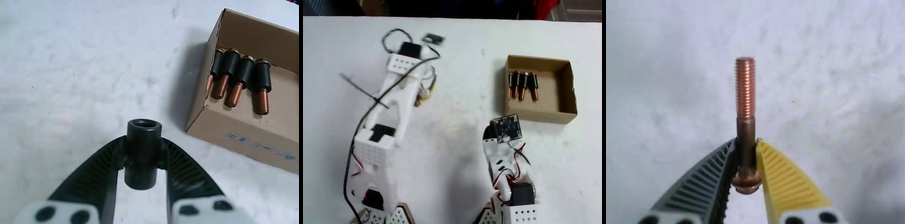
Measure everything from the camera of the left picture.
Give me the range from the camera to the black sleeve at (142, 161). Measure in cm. 12.3 centimetres or so.
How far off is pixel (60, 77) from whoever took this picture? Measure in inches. It's 8.9 inches away.
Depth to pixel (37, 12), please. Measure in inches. Roughly 10.8 inches.
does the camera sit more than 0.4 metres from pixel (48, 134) nope
